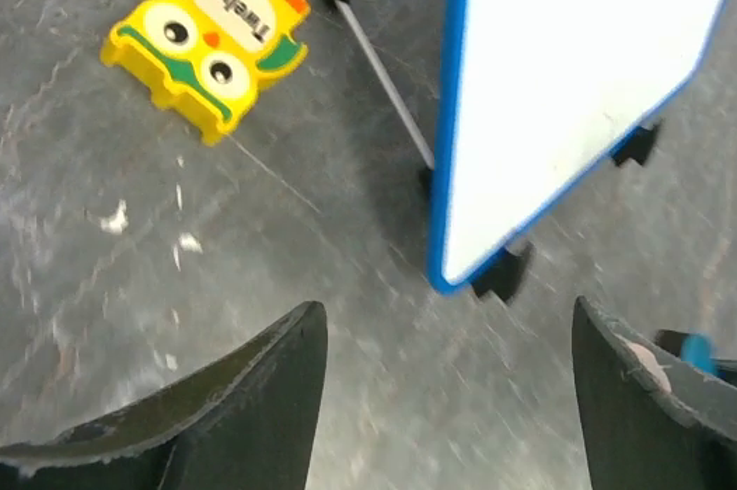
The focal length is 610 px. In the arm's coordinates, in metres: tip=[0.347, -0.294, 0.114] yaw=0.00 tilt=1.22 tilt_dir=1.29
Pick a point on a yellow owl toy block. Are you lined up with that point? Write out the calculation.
Yellow owl toy block: at (209, 35)
Where the gripper would land if lowered straight down: (277, 341)
Gap right in the picture ≈ -0.042 m
Gap up in the picture ≈ 0.105 m
Picture right, in the arm's axes = (cos(yaw), sin(yaw)) = (cos(0.00), sin(0.00)) = (1.000, 0.000)
Picture up, in the arm's axes = (-sin(yaw), cos(yaw)) = (0.000, 1.000)
Move = gap right * picture right + gap up * picture up = -0.042 * (1.000, 0.000) + 0.105 * (0.000, 1.000) = (-0.042, 0.105) m
New position = tip + move = (0.347, -0.294) + (-0.042, 0.105) = (0.305, -0.189) m
Length of the move = sqrt((-0.042)^2 + 0.105^2) = 0.113 m
Lined up (within 0.02 m)? 0.113 >= 0.02, so no
